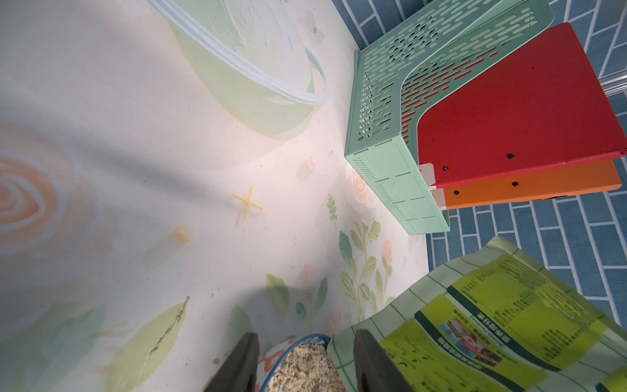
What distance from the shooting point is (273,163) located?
24.0 cm

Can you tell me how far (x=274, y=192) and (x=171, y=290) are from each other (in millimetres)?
123

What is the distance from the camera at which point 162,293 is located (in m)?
0.15

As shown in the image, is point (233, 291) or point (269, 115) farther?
point (269, 115)

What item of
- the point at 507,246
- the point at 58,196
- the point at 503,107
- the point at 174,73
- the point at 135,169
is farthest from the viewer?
the point at 503,107

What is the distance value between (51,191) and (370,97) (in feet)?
1.31

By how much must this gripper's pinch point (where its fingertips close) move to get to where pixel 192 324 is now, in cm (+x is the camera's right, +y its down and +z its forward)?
(-8.2, 2.6, 6.2)

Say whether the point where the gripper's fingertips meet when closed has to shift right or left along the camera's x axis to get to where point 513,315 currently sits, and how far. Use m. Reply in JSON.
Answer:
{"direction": "right", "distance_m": 0.162}

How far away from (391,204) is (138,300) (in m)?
0.43

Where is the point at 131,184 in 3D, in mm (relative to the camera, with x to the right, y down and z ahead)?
(-113, -15, 142)

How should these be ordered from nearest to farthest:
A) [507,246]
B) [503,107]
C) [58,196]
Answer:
[58,196] < [507,246] < [503,107]

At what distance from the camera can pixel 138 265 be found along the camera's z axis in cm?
13.9

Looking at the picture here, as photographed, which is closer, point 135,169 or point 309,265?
point 135,169

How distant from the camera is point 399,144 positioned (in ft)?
1.05

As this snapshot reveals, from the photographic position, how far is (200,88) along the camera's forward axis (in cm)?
18.8

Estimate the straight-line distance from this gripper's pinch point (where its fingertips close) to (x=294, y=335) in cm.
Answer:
15.0

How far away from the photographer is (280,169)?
24.6cm

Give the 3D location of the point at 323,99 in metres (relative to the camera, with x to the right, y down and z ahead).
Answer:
(0.025, -0.158, 0.336)

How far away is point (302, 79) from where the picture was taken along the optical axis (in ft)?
0.99

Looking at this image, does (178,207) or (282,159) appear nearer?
(178,207)

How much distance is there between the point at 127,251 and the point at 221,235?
0.202 feet

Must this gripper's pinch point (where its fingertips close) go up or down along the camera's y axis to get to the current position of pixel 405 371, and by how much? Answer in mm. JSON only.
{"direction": "down", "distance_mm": 60}

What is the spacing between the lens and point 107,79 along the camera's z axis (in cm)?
14.1

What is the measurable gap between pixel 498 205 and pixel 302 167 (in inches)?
25.97

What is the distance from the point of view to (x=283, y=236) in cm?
23.5

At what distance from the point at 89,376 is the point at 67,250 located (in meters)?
0.06

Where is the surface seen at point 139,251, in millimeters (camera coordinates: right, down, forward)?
(-107, 24, 141)
